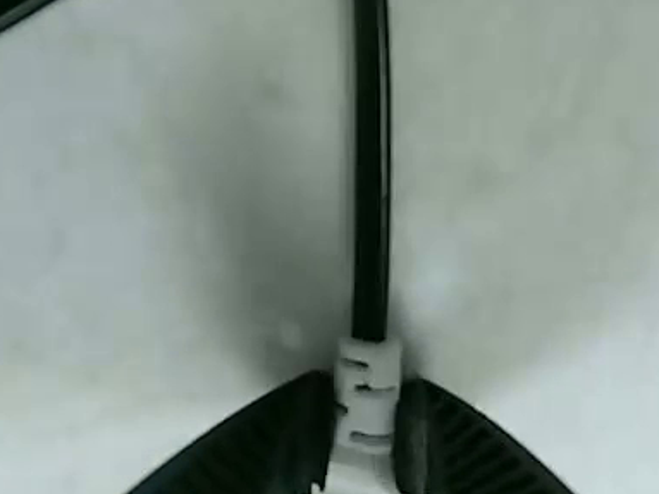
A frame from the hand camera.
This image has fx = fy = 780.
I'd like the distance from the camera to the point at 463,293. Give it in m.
Approximately 0.122 meters.
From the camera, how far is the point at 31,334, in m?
Approximately 0.121 meters.
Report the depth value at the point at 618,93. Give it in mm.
Approximately 109 millimeters.
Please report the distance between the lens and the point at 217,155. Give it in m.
Approximately 0.109 meters.
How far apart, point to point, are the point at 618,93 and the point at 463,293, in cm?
Approximately 3.7 centimeters.
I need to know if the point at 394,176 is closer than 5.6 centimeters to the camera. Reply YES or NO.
NO.
